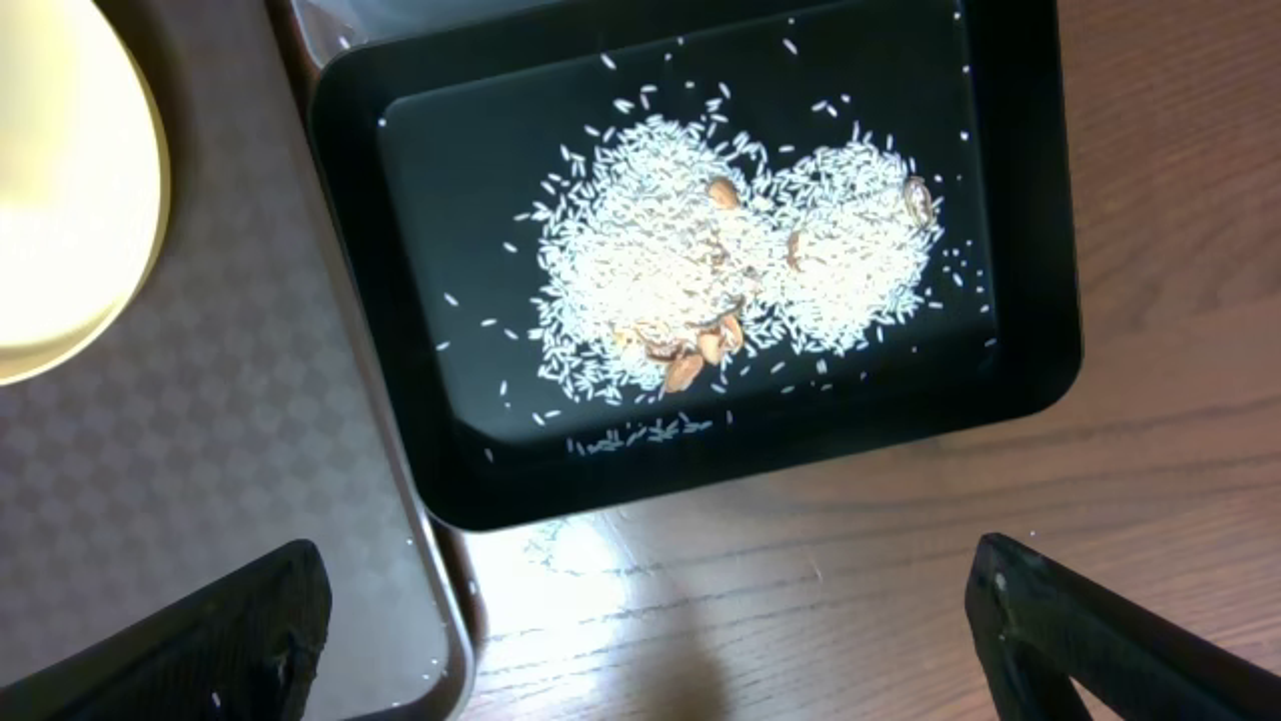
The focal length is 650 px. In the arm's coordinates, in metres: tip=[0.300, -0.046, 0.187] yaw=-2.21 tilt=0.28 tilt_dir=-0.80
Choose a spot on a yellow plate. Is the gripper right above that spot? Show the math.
Yellow plate: pixel (83, 133)
Where the gripper would land: (616, 369)
Offset right in the picture ≈ -0.217 m
Offset up in the picture ≈ 0.097 m
Picture right, in the arm's axes = (cos(yaw), sin(yaw)) = (cos(-2.21), sin(-2.21)) = (-0.597, -0.803)
Picture up, in the arm's axes = (-sin(yaw), cos(yaw)) = (0.803, -0.597)
Move = offset right × picture right + offset up × picture up = -0.217 × (-0.597, -0.803) + 0.097 × (0.803, -0.597) = (0.207, 0.116) m
Goal = tip + move = (0.300, -0.046) + (0.207, 0.116) = (0.507, 0.070) m
Distance to move = √(0.207² + 0.116²) = 0.237 m
Lined up (within 0.02 m)? 0.237 ≥ 0.02, so no
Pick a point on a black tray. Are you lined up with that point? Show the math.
Black tray: pixel (487, 91)
Where the gripper would land: (616, 369)
Offset right in the picture ≈ -0.054 m
Offset up in the picture ≈ 0.116 m
Picture right, in the arm's axes = (cos(yaw), sin(yaw)) = (cos(-2.21), sin(-2.21)) = (-0.597, -0.803)
Picture up, in the arm's axes = (-sin(yaw), cos(yaw)) = (0.803, -0.597)
Move = offset right × picture right + offset up × picture up = -0.054 × (-0.597, -0.803) + 0.116 × (0.803, -0.597) = (0.125, -0.026) m
Goal = tip + move = (0.300, -0.046) + (0.125, -0.026) = (0.425, -0.072) m
Distance to move = √(0.125² + (-0.026)²) = 0.128 m
Lined up (within 0.02 m)? 0.128 ≥ 0.02, so no
